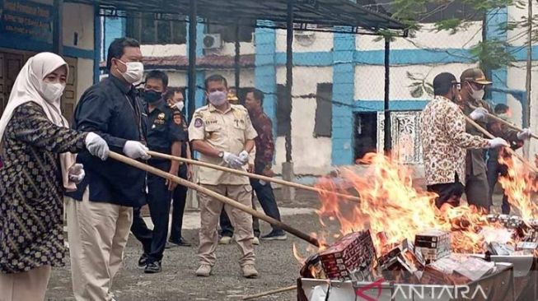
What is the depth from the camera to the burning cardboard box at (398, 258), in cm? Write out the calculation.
Opposite edges: (383, 277), (417, 253)
Actual span parallel to the image plane ≈ 23.0 cm
Apparent span = √((417 - 383)² + (277 - 253)²) = 42 px
Focal length ≈ 870 px
Distance from the camera = focal length · actual span / apparent span = 870 · 23.0 / 42 = 476.4 cm
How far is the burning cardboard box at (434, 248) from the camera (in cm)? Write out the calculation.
Opposite edges: (414, 246), (450, 246)
Actual span parallel to the image plane ≈ 21.1 cm
Apparent span = 450 - 414 = 36 px
Distance from the camera = focal length · actual span / apparent span = 870 · 21.1 / 36 = 509.9 cm
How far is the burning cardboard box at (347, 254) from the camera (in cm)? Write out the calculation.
Opposite edges: (321, 267), (373, 244)
Actual span parallel to the image plane ≈ 30.7 cm
Apparent span = √((373 - 321)² + (267 - 244)²) = 57 px
Distance from the camera = focal length · actual span / apparent span = 870 · 30.7 / 57 = 468.6 cm
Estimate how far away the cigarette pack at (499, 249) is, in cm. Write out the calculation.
Opposite edges: (488, 247), (514, 250)
Actual span parallel to the image plane ≈ 16.5 cm
Apparent span = √((514 - 488)² + (250 - 247)²) = 26 px
Distance from the camera = focal length · actual span / apparent span = 870 · 16.5 / 26 = 552.1 cm
